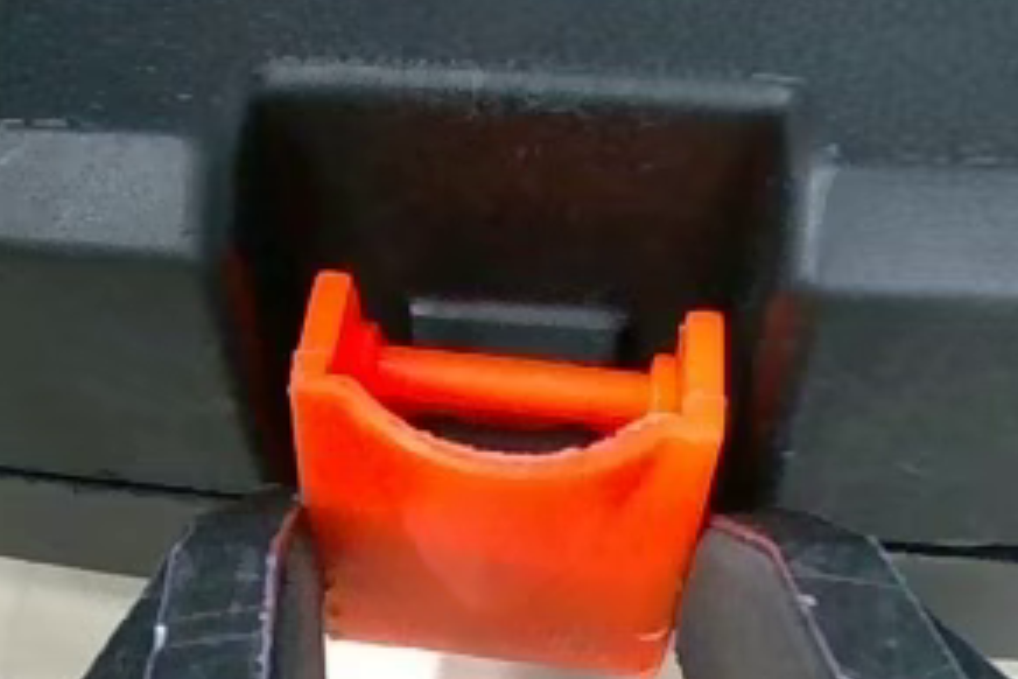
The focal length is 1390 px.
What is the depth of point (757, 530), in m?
0.099
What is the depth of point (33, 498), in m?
0.119
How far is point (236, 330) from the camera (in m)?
0.096
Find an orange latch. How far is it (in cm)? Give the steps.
Position in the image: (460, 544)
Opposite edges: (297, 454), (704, 497)
Size in pixels = √((704 − 297)² + (497 − 454)²) = 409 px
Actual size ≈ 3.0 cm
Depth = focal length × actual size / size in pixels = 1390 × 3.0 / 409 = 10.2 cm
